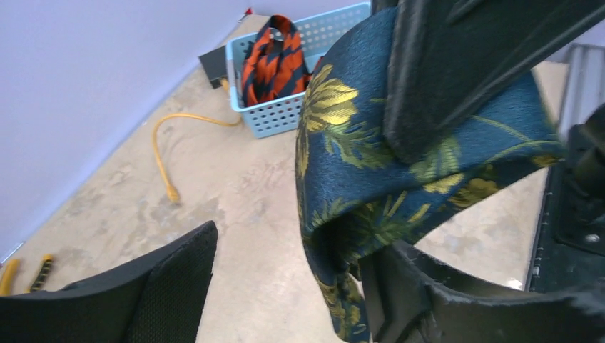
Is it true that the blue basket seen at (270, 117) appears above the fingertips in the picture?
yes
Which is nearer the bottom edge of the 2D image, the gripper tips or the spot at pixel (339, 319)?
the spot at pixel (339, 319)
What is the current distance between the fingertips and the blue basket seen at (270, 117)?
approx. 38.5 cm
